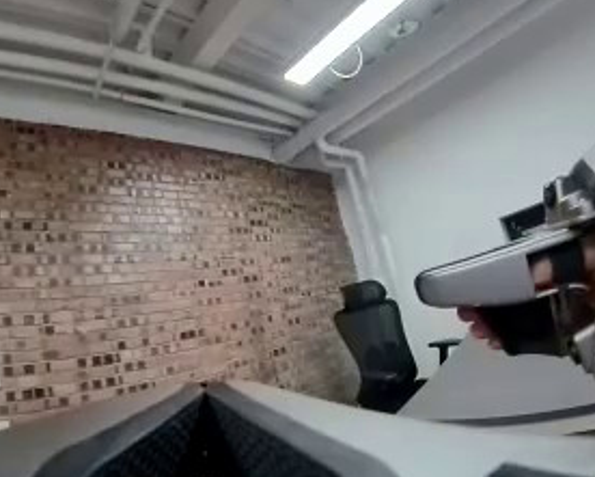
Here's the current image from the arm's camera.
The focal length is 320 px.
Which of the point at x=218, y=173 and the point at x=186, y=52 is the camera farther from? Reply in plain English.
Depth comparison of the point at x=218, y=173 and the point at x=186, y=52: the farther is the point at x=218, y=173.
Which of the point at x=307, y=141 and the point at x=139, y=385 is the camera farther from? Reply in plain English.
Depth comparison of the point at x=307, y=141 and the point at x=139, y=385: the farther is the point at x=307, y=141.
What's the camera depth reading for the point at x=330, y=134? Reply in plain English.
In camera coordinates, the point at x=330, y=134 has a depth of 8.5 feet.
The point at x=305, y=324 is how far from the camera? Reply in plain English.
The z-distance from the camera to the point at x=305, y=324 is 8.1 feet.
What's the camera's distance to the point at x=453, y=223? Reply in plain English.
The point at x=453, y=223 has a depth from the camera of 8.3 feet.
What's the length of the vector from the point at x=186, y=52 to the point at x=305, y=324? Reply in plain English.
The real-world distance between the point at x=186, y=52 and the point at x=305, y=324 is approximately 6.7 feet.
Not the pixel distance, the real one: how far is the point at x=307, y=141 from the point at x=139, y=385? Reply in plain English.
The direct distance between the point at x=307, y=141 and the point at x=139, y=385 works out to 6.8 feet.
